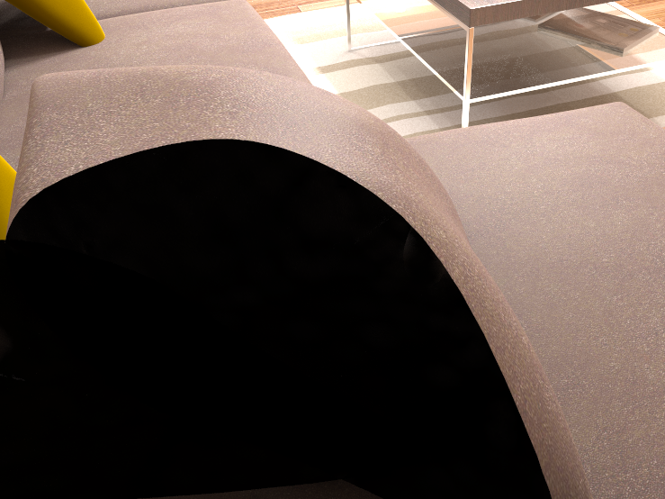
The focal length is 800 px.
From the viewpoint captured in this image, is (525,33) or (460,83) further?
(525,33)

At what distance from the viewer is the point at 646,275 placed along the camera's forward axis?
122 cm

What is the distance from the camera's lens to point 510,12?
89.5 inches

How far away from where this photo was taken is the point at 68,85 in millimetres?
1116

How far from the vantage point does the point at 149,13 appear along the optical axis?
2.32 metres

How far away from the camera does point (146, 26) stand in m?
2.21

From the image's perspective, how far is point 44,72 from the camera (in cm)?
199

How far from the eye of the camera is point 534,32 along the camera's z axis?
9.19 ft

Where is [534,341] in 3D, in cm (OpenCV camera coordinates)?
(29, 13, 112)

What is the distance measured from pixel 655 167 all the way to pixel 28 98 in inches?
54.9

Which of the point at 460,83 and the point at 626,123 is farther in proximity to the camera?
the point at 460,83

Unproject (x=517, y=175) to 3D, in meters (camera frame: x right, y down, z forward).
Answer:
(0.34, -0.14, 1.48)

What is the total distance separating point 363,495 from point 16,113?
1.31 meters

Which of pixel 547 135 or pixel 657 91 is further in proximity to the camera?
pixel 657 91

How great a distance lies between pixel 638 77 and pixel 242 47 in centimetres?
174

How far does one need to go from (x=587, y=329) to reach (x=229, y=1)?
1659 millimetres

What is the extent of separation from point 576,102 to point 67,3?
1809mm

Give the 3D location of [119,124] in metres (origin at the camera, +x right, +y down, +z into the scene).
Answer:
(-0.26, -0.15, 0.96)

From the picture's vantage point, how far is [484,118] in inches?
113

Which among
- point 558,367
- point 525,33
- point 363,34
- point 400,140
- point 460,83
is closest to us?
point 558,367

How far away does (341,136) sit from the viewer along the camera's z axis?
99cm

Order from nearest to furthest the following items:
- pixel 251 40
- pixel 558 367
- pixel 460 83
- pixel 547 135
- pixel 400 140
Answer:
pixel 558 367
pixel 400 140
pixel 547 135
pixel 251 40
pixel 460 83

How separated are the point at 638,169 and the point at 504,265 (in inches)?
16.6
